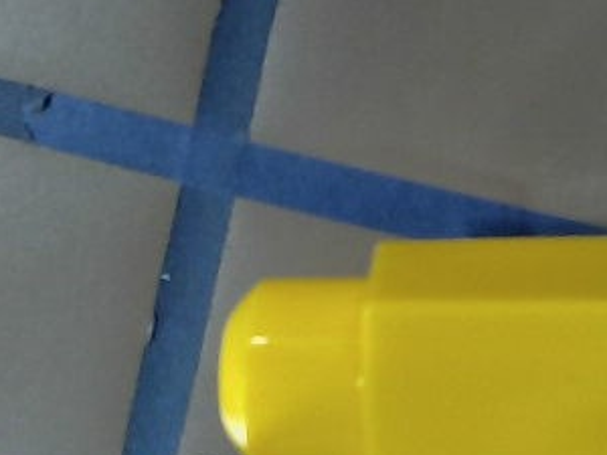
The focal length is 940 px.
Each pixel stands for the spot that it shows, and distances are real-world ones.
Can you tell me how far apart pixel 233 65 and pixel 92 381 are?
0.064 m

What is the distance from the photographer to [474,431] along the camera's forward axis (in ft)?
0.409

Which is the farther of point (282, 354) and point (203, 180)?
point (203, 180)

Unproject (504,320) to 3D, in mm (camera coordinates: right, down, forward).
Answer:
(26, 12, 122)

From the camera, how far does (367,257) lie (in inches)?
6.64

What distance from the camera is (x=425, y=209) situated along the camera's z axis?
0.166m

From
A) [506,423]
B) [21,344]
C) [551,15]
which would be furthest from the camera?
[21,344]

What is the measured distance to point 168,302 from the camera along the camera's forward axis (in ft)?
0.573

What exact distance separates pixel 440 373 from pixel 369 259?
4.7 cm

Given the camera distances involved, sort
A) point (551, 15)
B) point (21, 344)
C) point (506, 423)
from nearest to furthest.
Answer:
point (506, 423), point (551, 15), point (21, 344)

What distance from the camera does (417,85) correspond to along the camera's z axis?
6.41 inches

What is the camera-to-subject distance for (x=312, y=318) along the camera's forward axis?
137mm

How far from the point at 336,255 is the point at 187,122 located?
0.118ft

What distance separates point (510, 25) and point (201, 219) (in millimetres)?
65

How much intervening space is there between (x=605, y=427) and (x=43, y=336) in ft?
0.343

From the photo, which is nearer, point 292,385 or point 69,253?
point 292,385

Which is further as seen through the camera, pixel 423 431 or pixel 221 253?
pixel 221 253

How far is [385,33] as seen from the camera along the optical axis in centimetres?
16.2

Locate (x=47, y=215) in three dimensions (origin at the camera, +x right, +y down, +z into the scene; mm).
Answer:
(-47, -2, 175)

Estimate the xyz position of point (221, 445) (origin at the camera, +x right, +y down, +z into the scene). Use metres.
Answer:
(-0.015, 0.040, 0.178)

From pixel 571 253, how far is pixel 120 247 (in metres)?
0.082

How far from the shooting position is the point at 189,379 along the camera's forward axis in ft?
0.579

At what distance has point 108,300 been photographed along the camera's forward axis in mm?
176
